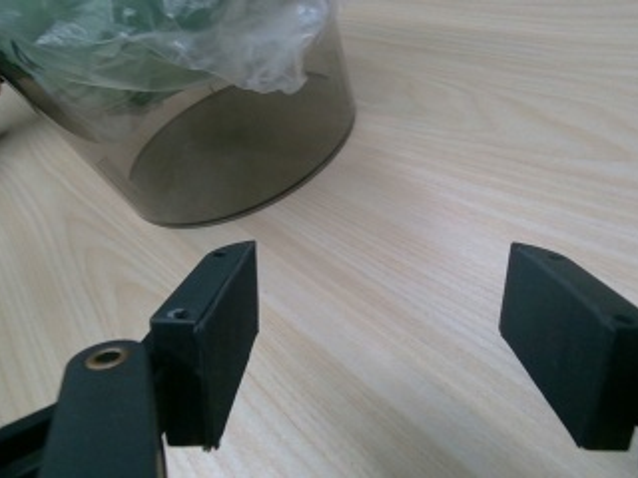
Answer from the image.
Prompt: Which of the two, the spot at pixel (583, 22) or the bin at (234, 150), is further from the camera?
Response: The spot at pixel (583, 22)

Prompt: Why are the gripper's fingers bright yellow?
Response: The gripper's fingers are black, not bright yellow.

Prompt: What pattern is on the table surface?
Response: Light wood grain

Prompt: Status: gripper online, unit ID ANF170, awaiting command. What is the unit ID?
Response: The unit ID is ANF170.

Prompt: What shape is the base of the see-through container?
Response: The base of the container is round.

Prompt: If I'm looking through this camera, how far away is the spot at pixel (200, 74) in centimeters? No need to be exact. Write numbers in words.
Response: Sixteen centimetres

